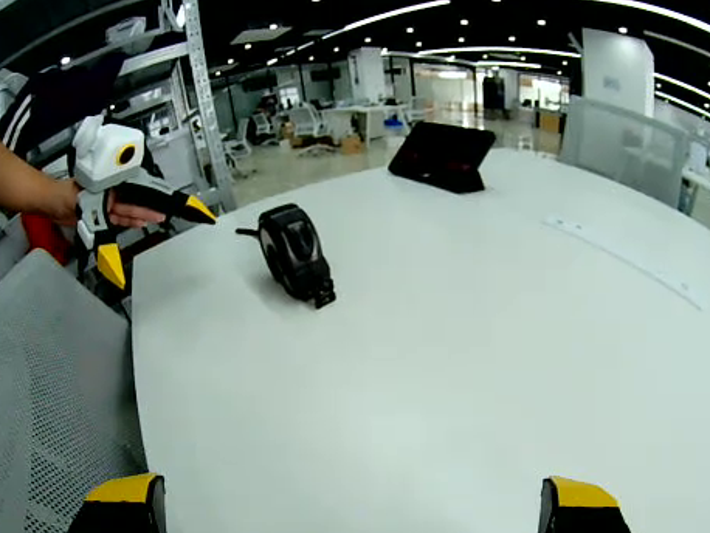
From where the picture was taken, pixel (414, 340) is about 25.6 centimetres away.
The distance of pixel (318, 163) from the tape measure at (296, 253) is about 399.5 centimetres.
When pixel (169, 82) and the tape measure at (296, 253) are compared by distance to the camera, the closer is the tape measure at (296, 253).
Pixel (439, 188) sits 59.8 centimetres from the camera.
